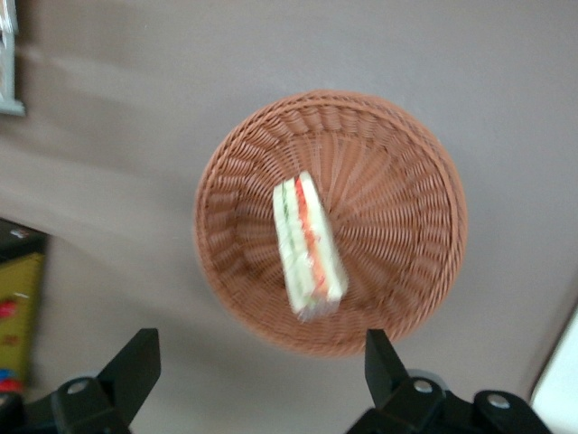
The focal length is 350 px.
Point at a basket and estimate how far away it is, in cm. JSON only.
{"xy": [398, 182], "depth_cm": 40.0}
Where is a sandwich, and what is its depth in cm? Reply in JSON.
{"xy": [309, 248], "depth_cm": 33.6}
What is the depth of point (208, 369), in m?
0.489
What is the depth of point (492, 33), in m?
0.371
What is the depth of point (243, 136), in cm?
36.6
